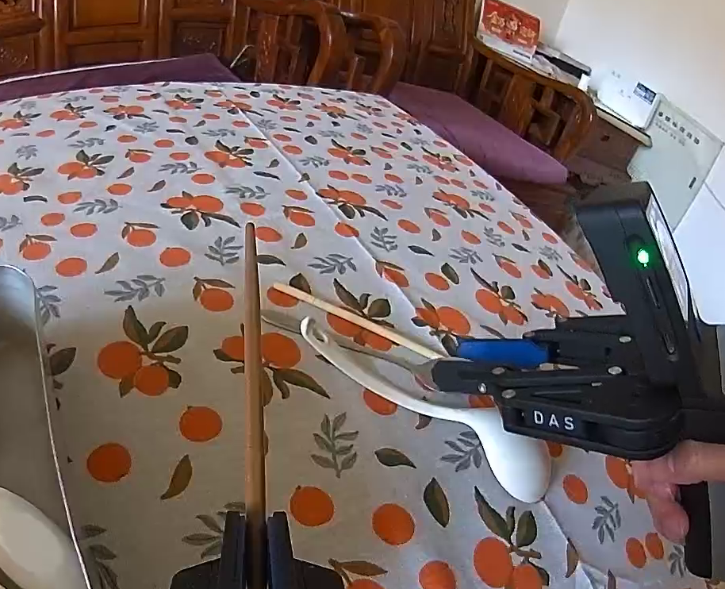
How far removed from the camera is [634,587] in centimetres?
22.6

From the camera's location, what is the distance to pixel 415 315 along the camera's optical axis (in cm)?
34.1

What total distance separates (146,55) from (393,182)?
0.958 metres

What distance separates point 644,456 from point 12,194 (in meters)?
0.459

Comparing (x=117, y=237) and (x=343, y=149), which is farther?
(x=343, y=149)

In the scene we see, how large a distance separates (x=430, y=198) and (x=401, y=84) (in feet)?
3.375

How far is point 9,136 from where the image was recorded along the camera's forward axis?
0.410 m

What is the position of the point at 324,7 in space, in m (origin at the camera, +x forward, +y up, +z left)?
(0.774, 0.524, 0.036)

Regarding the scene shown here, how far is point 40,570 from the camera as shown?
130 millimetres

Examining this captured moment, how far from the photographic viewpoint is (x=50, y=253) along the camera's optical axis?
0.284 m

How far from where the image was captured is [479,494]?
24.2 cm

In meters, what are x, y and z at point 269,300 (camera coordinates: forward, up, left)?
(0.306, -0.003, 0.059)

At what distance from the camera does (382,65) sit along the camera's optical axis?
86.6 cm

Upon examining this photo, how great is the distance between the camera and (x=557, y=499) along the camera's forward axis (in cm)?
25.7

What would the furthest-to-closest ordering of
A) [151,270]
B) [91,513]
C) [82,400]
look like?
[151,270] → [82,400] → [91,513]

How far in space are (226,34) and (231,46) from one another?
0.167ft

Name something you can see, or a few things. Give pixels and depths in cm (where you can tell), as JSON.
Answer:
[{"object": "purple cushion", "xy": [481, 128], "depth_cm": 118.9}, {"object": "pale chopstick", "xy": [354, 318], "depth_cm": 31.2}, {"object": "brown chopstick", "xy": [253, 359]}, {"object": "white spoon", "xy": [511, 458], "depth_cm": 24.3}]

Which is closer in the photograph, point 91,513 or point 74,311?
point 91,513
